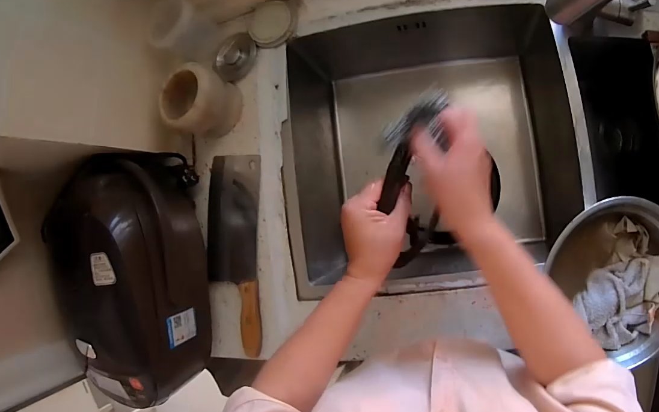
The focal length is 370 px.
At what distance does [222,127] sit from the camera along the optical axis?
0.556m

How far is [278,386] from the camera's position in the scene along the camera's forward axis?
0.350 meters

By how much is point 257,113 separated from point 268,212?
15.7cm

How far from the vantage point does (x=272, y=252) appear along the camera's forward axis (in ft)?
1.810

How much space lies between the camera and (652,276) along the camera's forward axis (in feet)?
1.140

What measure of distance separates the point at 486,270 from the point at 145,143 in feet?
1.619

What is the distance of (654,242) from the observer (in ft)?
1.141

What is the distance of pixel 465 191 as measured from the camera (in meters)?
0.321

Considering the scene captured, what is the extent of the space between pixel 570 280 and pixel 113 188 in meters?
0.622

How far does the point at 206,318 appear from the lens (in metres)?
0.530

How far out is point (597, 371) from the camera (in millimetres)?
243

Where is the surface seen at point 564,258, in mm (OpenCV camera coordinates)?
(304, 65, 407)

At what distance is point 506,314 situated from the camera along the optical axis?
311 mm

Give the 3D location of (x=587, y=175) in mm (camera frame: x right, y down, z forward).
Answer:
(346, -48, 411)

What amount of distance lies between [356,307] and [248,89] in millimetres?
394

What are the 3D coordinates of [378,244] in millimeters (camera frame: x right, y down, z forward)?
(49, 38, 362)

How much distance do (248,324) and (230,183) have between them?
22.2cm

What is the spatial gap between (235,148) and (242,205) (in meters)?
0.094
